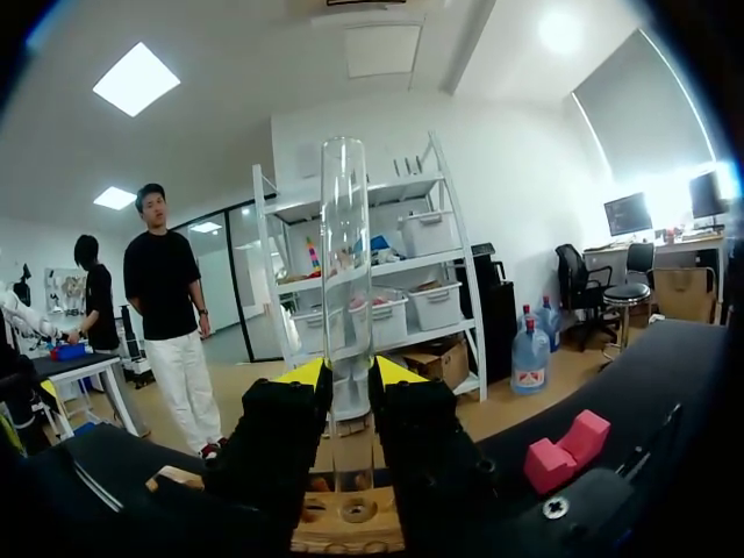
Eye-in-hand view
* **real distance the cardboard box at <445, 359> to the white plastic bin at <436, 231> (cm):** 72.7
